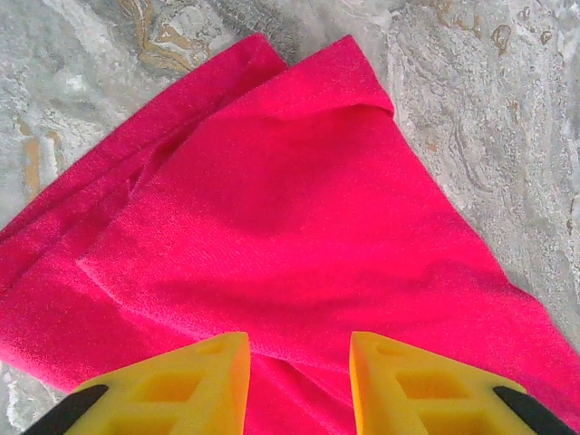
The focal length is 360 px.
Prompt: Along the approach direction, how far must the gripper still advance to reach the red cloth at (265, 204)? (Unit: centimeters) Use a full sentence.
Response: Along the tool axis, the red cloth at (265, 204) sits beyond the tool tip by 6.3 cm.

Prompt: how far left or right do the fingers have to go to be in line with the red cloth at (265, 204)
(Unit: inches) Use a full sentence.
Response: The lateral move that lines the hand up with the red cloth at (265, 204) is 0.5 in left.

